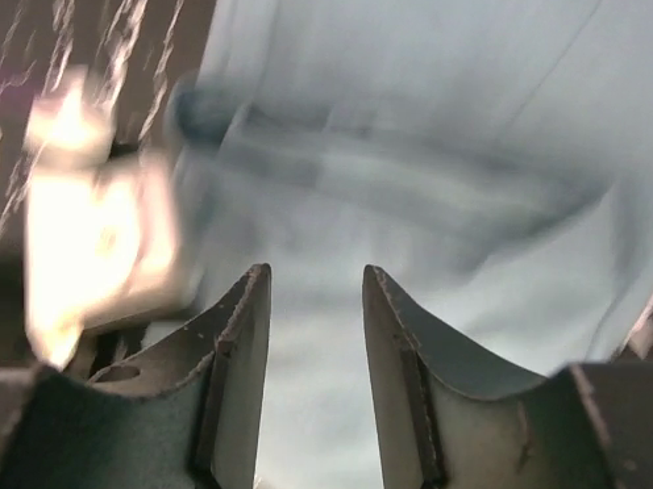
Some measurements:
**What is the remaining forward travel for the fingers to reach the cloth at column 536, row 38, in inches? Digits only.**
4.3

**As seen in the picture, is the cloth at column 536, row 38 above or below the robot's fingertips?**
above

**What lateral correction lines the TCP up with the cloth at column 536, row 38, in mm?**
92 to the right

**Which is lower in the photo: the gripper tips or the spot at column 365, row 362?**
the spot at column 365, row 362

